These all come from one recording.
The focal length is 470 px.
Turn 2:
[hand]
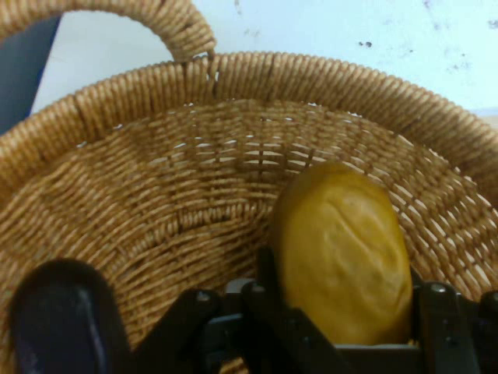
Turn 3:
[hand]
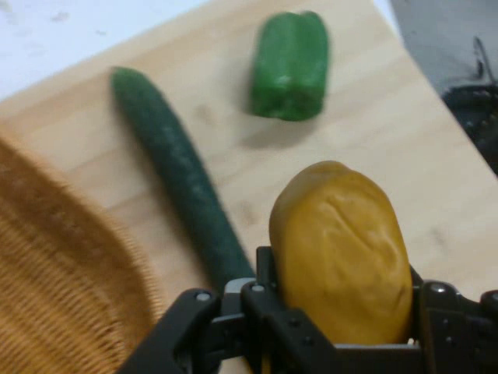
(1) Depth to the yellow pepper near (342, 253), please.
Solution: roughly 0.140 m
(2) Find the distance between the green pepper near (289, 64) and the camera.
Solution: roughly 0.375 m
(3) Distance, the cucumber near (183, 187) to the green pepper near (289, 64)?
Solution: roughly 0.130 m
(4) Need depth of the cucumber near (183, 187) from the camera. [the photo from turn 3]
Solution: roughly 0.382 m
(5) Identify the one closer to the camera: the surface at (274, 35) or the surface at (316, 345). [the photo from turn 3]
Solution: the surface at (316, 345)
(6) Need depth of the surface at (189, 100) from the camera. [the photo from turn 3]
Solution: roughly 0.431 m
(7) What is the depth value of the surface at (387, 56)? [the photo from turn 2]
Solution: roughly 0.274 m
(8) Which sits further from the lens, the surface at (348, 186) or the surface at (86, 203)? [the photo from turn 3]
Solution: the surface at (86, 203)
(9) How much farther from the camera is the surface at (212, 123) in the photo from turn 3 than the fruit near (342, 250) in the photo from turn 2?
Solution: 0.282 m
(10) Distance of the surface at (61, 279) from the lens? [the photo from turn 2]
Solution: roughly 0.190 m
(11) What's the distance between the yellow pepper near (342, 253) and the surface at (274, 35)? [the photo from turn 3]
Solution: roughly 0.282 m
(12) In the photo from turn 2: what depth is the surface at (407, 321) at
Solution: roughly 0.138 m
